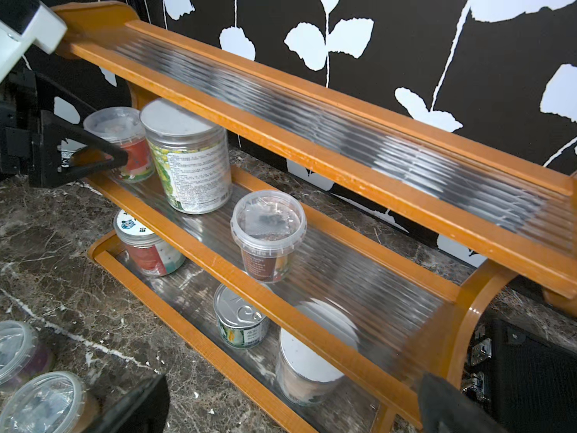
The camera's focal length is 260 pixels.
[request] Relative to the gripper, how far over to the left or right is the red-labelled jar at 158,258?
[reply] 0.200 m left
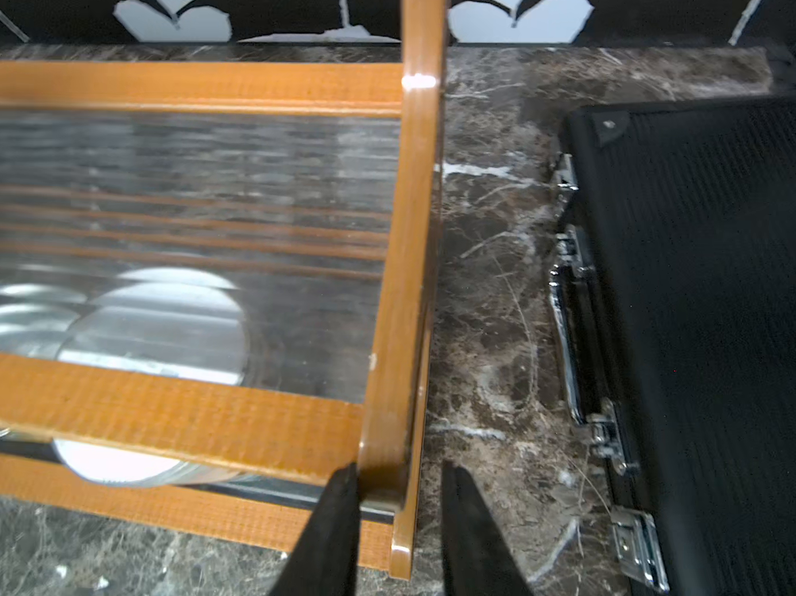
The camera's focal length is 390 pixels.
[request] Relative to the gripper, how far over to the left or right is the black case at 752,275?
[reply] 0.193 m right
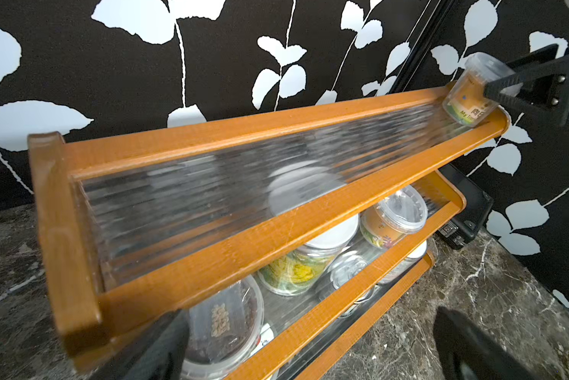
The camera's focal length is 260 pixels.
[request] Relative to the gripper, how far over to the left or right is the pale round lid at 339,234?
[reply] 0.023 m right
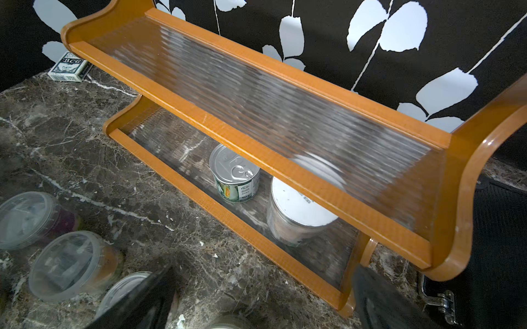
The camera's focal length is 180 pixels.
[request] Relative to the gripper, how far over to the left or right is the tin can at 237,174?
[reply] 0.036 m left
